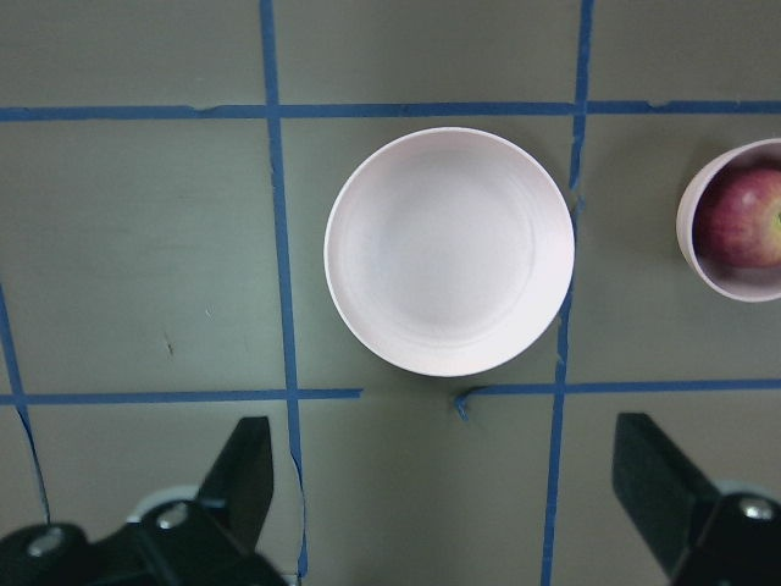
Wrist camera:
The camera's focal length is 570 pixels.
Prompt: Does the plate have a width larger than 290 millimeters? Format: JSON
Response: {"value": false}

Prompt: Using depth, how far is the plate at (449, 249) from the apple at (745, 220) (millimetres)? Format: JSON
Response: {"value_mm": 218}

